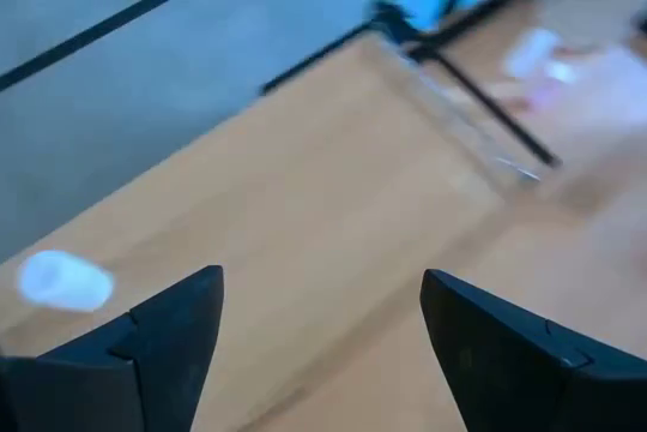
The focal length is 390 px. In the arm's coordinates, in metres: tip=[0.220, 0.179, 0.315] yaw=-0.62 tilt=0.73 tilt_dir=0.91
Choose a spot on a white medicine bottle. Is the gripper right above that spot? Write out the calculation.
White medicine bottle: pixel (64, 280)
Where the gripper would land: (295, 339)
Error right in the picture ~ -0.142 m
Error up in the picture ~ 0.030 m
Picture right, in the arm's axes = (cos(yaw), sin(yaw)) = (cos(-0.62), sin(-0.62)) = (0.814, -0.581)
Picture up, in the arm's axes = (-sin(yaw), cos(yaw)) = (0.581, 0.814)
Move = error right * picture right + error up * picture up = -0.142 * (0.814, -0.581) + 0.030 * (0.581, 0.814) = (-0.098, 0.107) m
Target = tip + move = (0.220, 0.179) + (-0.098, 0.107) = (0.122, 0.286) m
Length of the move = sqrt((-0.098)**2 + 0.107**2) = 0.145 m
Lined up (within 0.02 m)? 0.145 >= 0.02, so no
